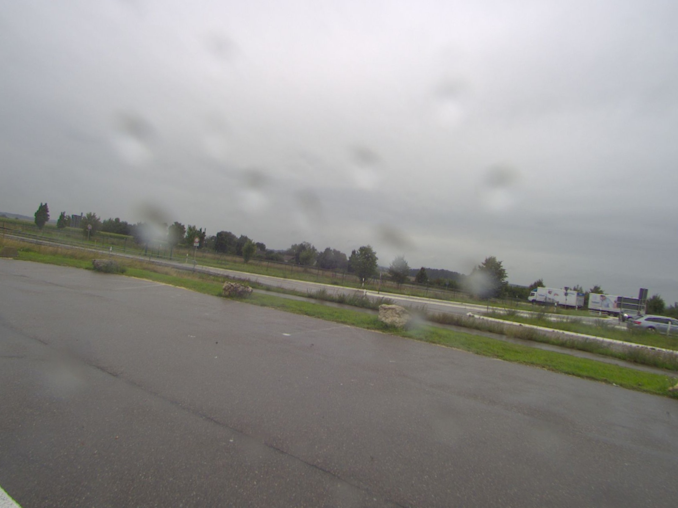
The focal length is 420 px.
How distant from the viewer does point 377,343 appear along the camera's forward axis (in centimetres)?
855

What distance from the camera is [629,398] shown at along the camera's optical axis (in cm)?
667

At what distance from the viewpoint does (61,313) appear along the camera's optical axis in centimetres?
743

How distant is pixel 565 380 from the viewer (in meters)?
7.45

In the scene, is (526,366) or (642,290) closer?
(526,366)

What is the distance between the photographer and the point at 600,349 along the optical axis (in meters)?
19.5

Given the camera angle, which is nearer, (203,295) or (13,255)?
(203,295)

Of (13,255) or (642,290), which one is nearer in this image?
(13,255)

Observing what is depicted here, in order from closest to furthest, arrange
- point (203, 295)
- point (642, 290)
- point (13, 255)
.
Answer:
point (203, 295)
point (13, 255)
point (642, 290)

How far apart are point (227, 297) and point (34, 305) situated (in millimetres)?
5859

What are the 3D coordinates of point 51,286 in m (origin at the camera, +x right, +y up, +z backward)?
(-7.62, -0.82, -10.76)

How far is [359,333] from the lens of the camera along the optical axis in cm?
944

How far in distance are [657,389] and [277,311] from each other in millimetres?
8377

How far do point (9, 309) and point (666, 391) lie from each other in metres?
11.6

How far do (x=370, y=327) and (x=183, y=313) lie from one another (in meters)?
4.58

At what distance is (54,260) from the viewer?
17629 millimetres

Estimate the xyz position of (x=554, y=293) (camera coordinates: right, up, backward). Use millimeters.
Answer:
(39549, -7032, -78632)

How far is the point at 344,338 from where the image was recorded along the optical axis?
8.64 meters

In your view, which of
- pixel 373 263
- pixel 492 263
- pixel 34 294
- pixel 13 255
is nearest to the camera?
pixel 34 294

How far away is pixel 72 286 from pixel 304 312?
6.40m

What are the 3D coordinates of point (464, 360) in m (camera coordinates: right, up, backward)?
(2.42, -1.98, -8.14)

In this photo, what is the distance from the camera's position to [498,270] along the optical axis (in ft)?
173

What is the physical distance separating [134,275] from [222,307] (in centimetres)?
726
